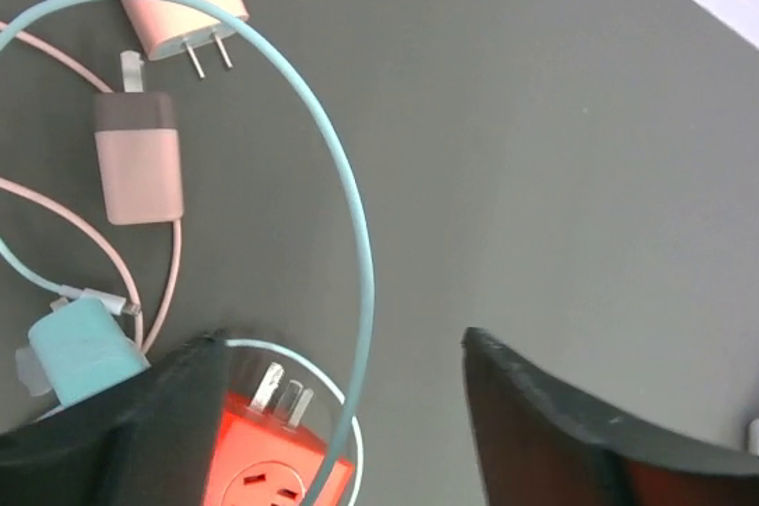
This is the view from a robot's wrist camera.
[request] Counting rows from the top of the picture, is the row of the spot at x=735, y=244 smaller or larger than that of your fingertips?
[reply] smaller
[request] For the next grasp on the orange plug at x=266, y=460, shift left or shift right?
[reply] left
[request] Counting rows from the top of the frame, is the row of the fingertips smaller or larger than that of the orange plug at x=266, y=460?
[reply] smaller
